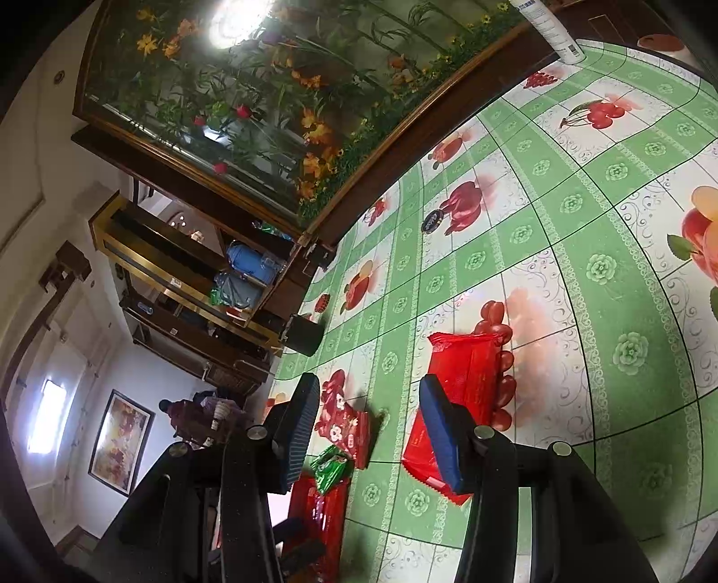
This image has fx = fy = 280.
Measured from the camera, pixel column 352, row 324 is 0.378 meters away.
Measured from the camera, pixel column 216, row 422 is 2.674 meters away.
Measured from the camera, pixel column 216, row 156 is 1.196 meters away.
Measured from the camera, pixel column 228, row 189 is 1.285 meters away.
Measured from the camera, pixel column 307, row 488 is 0.241 meters away.
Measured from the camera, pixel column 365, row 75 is 0.836 meters away.
